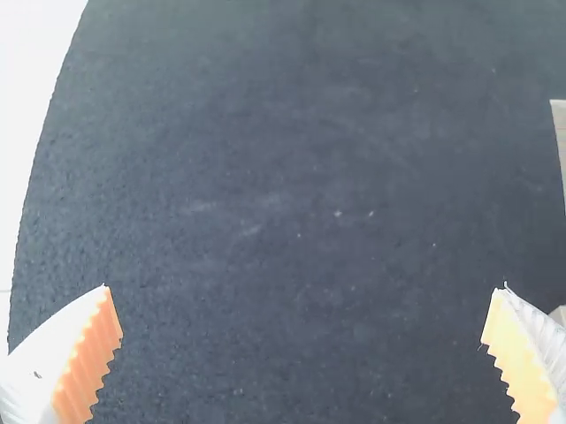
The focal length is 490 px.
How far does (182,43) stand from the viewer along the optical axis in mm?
498

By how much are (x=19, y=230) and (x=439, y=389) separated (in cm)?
38.1

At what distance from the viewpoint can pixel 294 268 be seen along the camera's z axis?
360 millimetres

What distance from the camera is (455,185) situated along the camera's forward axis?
39.8 cm

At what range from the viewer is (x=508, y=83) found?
467 millimetres

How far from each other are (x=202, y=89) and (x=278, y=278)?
216 mm

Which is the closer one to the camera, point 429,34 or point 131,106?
point 131,106

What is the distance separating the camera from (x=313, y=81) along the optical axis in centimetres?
46.1

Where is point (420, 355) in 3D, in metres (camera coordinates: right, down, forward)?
(0.081, 0.095, 0.325)

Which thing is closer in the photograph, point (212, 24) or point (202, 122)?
point (202, 122)

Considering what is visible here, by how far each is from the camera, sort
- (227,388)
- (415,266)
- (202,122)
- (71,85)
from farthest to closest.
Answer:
(71,85)
(202,122)
(415,266)
(227,388)

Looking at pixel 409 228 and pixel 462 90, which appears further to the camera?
pixel 462 90

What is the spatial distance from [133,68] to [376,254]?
329mm

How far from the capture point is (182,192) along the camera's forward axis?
0.395m

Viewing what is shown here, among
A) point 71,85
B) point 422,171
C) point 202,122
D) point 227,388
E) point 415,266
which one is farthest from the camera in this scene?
point 71,85

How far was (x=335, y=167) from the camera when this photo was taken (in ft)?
1.336

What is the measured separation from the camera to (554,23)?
541 millimetres

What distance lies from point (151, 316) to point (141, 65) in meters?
0.286

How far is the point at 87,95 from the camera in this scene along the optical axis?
0.462m

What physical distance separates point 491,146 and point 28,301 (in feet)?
1.426

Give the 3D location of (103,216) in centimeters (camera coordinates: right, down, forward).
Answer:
(-17.1, -0.3, 38.3)

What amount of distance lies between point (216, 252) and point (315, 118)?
155mm

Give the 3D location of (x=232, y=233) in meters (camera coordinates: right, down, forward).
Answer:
(-0.056, 0.010, 0.375)
